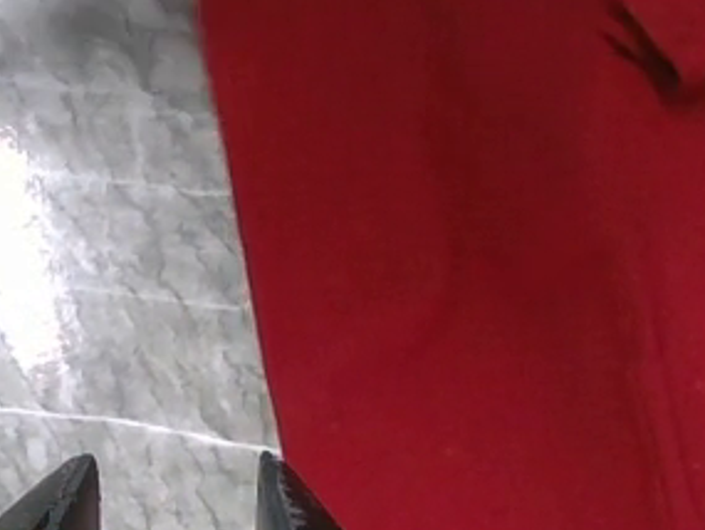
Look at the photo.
Camera-to-pixel (572,13) range, in inches?
about 11.9 in
Is pixel (676,315) less than 20 in away from where the picture was taken? (Y/N)
Y
Give me the depth of pixel (666,137). (Unit: inches)
about 11.6 in
